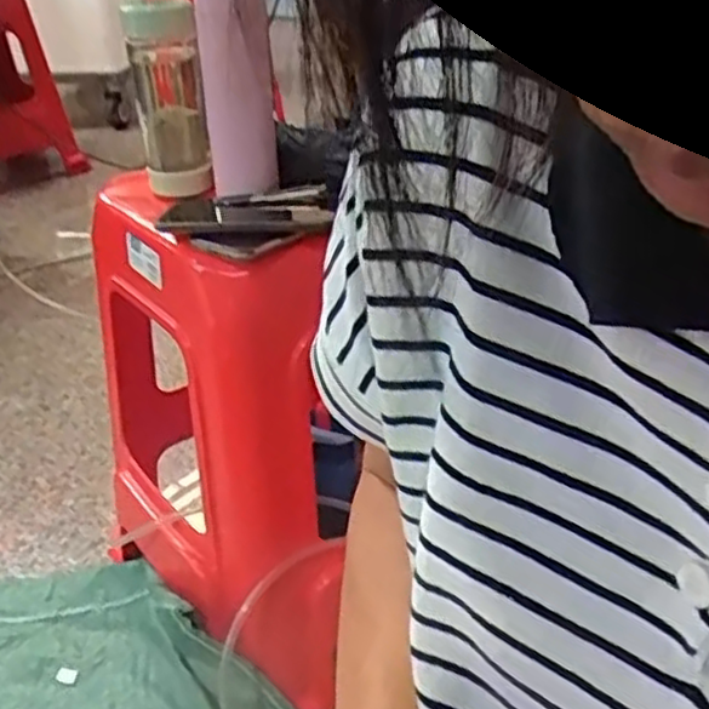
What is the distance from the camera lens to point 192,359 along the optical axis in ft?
2.451

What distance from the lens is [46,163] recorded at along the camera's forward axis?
212.2 centimetres

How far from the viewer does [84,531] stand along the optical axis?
1.122 metres

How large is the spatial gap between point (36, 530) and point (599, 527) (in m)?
1.024

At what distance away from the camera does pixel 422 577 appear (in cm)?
29.2

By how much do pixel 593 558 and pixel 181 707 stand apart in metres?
0.737

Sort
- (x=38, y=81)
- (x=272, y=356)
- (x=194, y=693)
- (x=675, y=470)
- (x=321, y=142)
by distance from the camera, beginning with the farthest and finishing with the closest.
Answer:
(x=38, y=81), (x=194, y=693), (x=321, y=142), (x=272, y=356), (x=675, y=470)

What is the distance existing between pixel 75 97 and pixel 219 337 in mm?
2188

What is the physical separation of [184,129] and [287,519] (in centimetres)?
37.0

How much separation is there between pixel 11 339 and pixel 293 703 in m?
0.952

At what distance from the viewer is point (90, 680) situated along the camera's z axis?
92.2cm

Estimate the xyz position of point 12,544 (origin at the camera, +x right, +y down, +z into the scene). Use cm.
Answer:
(-45.0, 25.1, 110.9)

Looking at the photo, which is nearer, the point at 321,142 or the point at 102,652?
the point at 321,142

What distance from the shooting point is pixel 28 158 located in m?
2.060

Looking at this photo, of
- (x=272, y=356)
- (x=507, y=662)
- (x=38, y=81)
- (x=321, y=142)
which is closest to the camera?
(x=507, y=662)

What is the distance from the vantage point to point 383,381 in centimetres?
30.1

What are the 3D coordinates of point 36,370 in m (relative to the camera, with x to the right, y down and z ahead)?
(-0.535, 0.027, 1.429)

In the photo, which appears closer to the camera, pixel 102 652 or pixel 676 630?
pixel 676 630

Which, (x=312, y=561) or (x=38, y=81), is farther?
(x=38, y=81)

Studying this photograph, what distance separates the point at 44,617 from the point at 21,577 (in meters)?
0.085

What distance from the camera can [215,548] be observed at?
0.816 meters

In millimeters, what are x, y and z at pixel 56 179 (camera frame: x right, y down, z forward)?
(-723, -422, 2070)

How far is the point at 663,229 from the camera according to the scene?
0.693 ft
